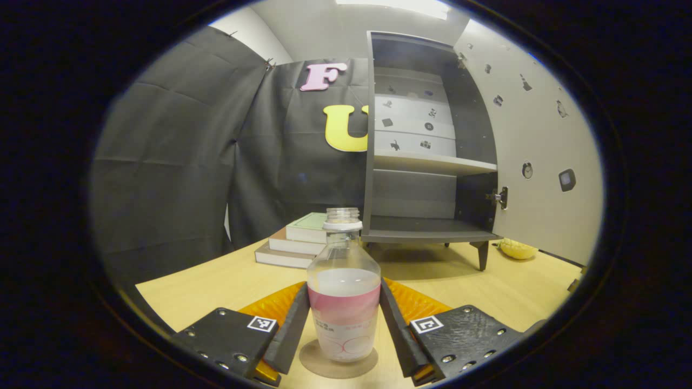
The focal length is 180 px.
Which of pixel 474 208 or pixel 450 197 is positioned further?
pixel 450 197

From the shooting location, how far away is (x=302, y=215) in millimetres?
892

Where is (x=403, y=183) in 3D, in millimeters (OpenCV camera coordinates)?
(223, -53, 628)

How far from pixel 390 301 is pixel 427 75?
1050mm

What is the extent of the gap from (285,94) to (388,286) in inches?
47.07

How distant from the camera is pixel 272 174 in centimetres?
89.6

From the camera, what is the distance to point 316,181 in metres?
0.869

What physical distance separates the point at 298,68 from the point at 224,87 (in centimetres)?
56.5

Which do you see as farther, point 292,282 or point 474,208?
point 474,208

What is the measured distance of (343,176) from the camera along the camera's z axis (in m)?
0.845

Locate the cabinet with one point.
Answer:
(421, 162)

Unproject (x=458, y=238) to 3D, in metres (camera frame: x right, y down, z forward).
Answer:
(0.277, 0.117, 0.343)

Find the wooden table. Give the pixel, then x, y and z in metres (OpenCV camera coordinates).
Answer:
(216, 281), at (-0.314, 0.237, 0.286)

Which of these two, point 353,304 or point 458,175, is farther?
point 458,175

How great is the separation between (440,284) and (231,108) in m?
1.331

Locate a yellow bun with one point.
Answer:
(518, 249)

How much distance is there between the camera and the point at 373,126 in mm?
372

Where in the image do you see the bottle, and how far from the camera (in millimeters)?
(344, 294), 103 millimeters

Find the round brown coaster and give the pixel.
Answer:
[324, 366]

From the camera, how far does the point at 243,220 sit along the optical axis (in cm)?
92.7

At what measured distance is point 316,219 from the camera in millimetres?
618

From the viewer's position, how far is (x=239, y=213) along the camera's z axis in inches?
36.14
